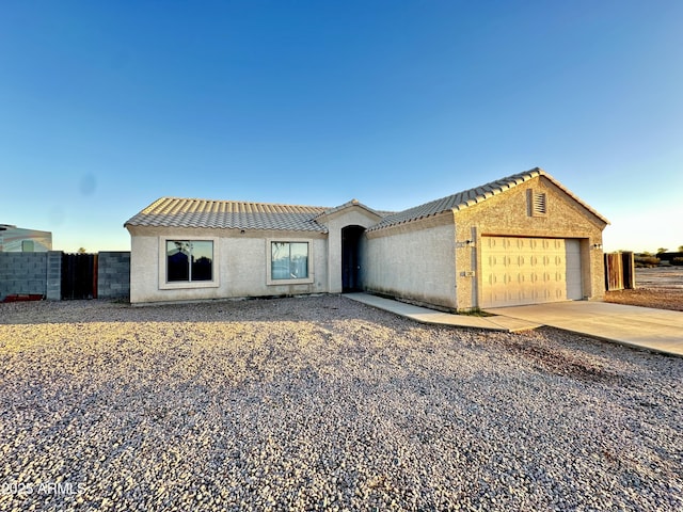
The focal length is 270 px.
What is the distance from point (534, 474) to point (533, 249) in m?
9.85

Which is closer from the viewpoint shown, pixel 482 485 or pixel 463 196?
pixel 482 485

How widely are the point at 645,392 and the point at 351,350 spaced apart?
13.8 ft

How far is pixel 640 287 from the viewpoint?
568 inches

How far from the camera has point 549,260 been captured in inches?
409

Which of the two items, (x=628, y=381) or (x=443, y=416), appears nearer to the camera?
(x=443, y=416)

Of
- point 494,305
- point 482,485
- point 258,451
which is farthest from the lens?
point 494,305

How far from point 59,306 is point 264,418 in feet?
39.5

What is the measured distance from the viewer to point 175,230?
35.1 feet

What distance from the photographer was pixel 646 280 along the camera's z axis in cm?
1744

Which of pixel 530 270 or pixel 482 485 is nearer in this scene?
pixel 482 485

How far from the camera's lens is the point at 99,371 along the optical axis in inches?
170

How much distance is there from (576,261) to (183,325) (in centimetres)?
1432

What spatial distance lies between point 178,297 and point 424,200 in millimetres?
12304

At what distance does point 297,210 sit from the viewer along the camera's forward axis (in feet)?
50.6

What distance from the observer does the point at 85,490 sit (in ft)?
6.58

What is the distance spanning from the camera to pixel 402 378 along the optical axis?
13.4 feet

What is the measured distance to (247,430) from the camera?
276 cm

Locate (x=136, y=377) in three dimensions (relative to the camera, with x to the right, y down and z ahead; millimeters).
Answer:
(-3079, 1815, 4105)

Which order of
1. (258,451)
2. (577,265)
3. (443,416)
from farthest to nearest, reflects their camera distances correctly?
(577,265)
(443,416)
(258,451)

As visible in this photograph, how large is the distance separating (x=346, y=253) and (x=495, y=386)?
1196 cm

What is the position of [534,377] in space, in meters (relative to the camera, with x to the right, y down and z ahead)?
(2.89, 1.82, 4.11)

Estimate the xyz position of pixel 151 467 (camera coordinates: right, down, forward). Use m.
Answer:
(-1.55, 1.72, 2.23)
